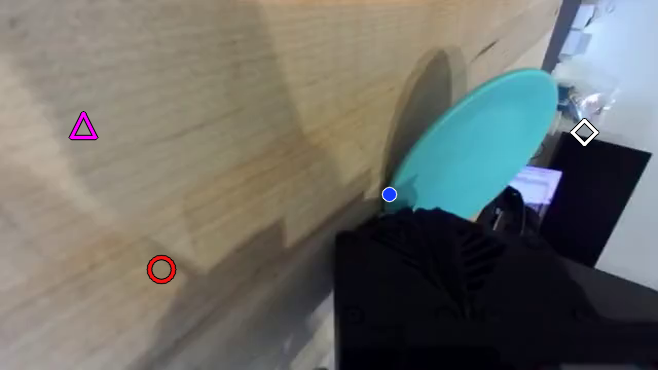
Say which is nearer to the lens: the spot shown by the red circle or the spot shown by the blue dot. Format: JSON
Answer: {"value": "spot shown by the red circle"}
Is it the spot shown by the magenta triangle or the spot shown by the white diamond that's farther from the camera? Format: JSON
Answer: {"value": "spot shown by the white diamond"}
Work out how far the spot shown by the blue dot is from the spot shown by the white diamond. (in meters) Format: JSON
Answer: {"value_m": 2.149}
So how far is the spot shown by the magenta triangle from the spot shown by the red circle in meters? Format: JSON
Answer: {"value_m": 0.037}
